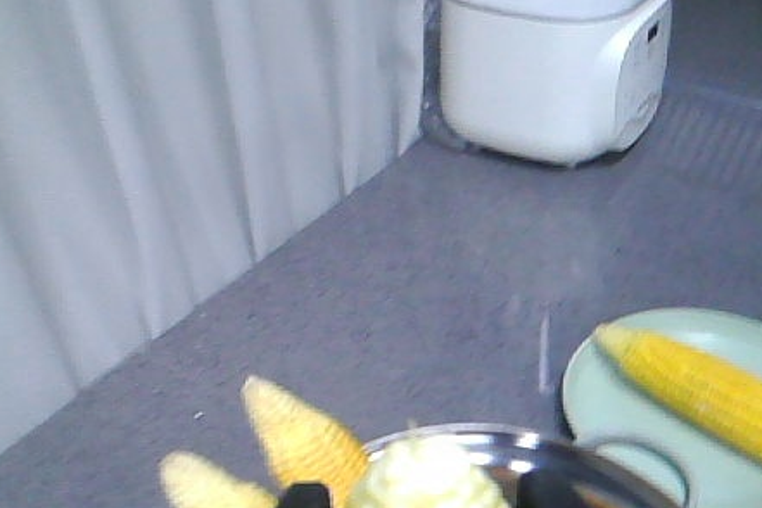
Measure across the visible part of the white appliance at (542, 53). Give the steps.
Real size ~ 23.0 cm
Opposite edges: (441, 53), (666, 53)
Size in the image = 666 - 441 = 225 px
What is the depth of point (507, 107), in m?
0.84
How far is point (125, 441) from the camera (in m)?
0.63
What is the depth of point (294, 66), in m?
0.75
